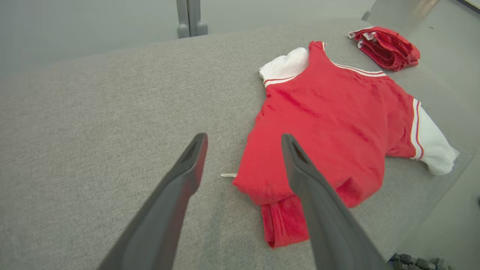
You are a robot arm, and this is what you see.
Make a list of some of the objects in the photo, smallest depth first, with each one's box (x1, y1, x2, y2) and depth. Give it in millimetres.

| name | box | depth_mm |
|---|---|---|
| red shirt | [233, 42, 424, 248] | 284 |
| folded red cloth | [348, 27, 420, 71] | 389 |

